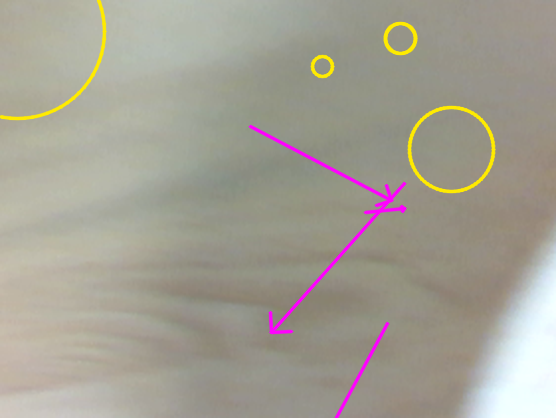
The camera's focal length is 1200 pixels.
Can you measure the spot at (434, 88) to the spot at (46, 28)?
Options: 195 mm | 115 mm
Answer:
115 mm
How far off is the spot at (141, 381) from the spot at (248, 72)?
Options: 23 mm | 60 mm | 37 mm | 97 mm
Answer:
97 mm
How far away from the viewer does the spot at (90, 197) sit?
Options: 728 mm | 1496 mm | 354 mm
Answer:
354 mm
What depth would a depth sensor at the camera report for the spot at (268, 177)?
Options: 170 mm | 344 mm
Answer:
344 mm
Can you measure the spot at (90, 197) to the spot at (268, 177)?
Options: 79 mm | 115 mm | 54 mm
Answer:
54 mm
